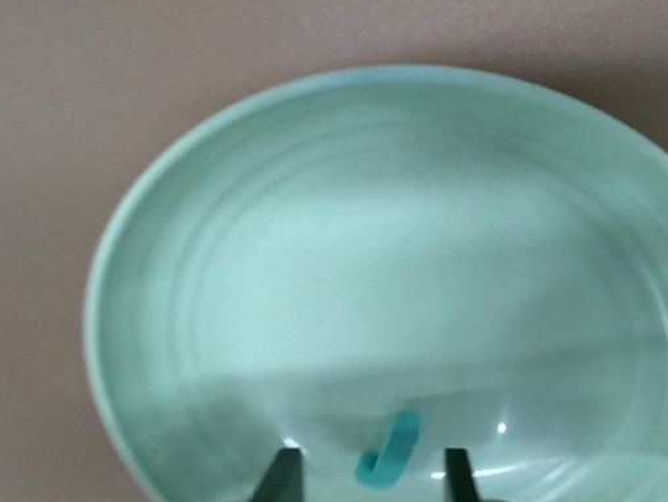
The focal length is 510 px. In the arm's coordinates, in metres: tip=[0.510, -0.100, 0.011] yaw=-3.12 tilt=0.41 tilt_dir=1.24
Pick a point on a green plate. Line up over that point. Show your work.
Green plate: pixel (426, 226)
Spot straight below the gripper: (377, 453)
Offset right in the image ≈ 0.016 m
Offset up in the image ≈ 0.080 m
Image right, in the arm's axes = (cos(yaw), sin(yaw)) = (cos(-3.12), sin(-3.12)) = (-1.000, -0.022)
Image up, in the arm's axes = (-sin(yaw), cos(yaw)) = (0.022, -1.000)
Move = offset right * image right + offset up * image up = 0.016 * (-1.000, -0.022) + 0.080 * (0.022, -1.000) = (-0.014, -0.080) m
New position = tip + move = (0.510, -0.100) + (-0.014, -0.080) = (0.496, -0.180) m
Length of the move = sqrt((-0.014)^2 + (-0.080)^2) = 0.081 m
Lined up before moving (within 0.02 m)? 0.081 >= 0.02, so no
